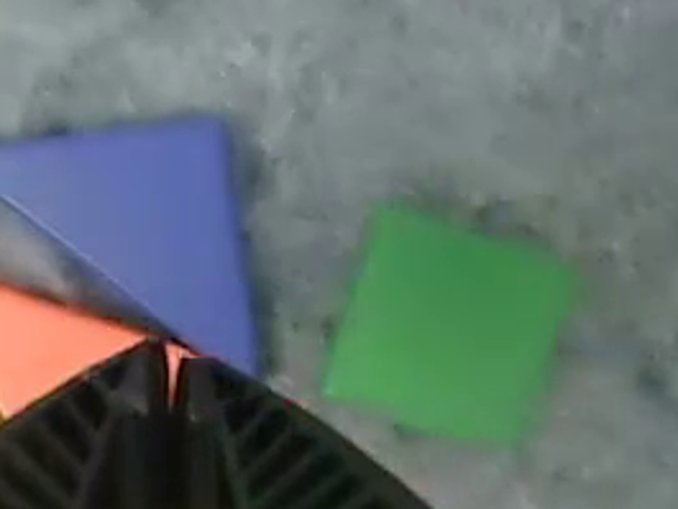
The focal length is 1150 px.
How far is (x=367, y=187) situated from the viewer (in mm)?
203

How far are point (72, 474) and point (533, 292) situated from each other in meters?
0.112

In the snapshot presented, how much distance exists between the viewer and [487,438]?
200mm

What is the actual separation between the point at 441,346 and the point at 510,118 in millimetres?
42

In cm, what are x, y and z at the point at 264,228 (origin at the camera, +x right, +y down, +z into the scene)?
(-1.3, -0.4, 20.0)

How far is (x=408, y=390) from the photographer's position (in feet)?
0.649

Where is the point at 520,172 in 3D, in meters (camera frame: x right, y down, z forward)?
(0.032, -0.015, 0.206)

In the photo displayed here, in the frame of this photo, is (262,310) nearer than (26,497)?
No

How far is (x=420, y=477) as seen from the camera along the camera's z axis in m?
0.206

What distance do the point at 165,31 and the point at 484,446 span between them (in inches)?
3.61

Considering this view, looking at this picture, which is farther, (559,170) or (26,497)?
(559,170)

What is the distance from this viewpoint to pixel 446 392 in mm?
199

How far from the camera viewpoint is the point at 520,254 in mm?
199

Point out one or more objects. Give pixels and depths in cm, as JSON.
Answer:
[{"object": "green square", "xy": [449, 321], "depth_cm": 19.8}, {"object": "blue triangle", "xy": [141, 223], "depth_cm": 18.9}]

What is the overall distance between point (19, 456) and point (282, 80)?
0.110 m

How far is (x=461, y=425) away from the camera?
20.0 centimetres

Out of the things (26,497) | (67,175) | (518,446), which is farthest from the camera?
(518,446)

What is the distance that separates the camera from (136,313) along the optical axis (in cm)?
19.7
